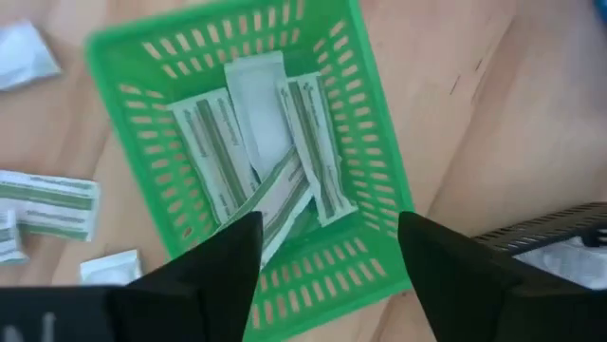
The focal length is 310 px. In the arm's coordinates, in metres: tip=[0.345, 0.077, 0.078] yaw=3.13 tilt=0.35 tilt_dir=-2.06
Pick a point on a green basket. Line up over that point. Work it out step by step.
Green basket: at (365, 123)
Spot straight below the gripper: (302, 200)
Offset right in the image: about 0.027 m
Offset up in the image: about 0.042 m
Image right, in the arm's axes = (cos(yaw), sin(yaw)) = (cos(3.13), sin(3.13)) = (-1.000, 0.012)
Image up, in the arm's axes = (-sin(yaw), cos(yaw)) = (-0.012, -1.000)
Move = offset right * image right + offset up * image up = 0.027 * (-1.000, 0.012) + 0.042 * (-0.012, -1.000) = (-0.028, -0.042) m
New position = tip + move = (0.345, 0.077) + (-0.028, -0.042) = (0.317, 0.035) m
Distance to move = sqrt((-0.028)^2 + (-0.042)^2) = 0.050 m
Already lined up (within 0.02 m)? 0.050 >= 0.02, so no
